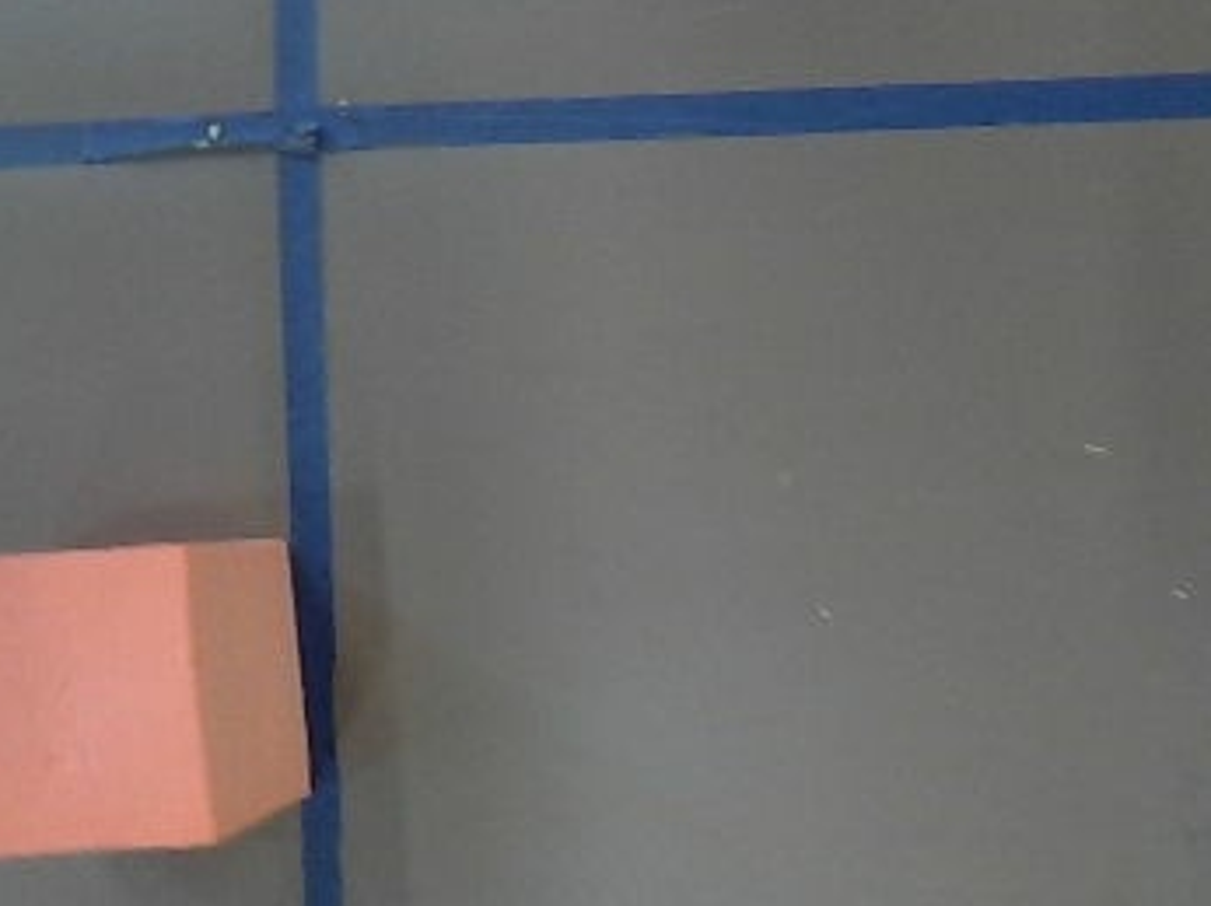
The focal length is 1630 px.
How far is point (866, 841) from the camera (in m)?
0.388
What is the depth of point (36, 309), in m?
0.385
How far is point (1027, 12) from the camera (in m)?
0.365
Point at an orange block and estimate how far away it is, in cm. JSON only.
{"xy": [113, 687], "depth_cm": 33.1}
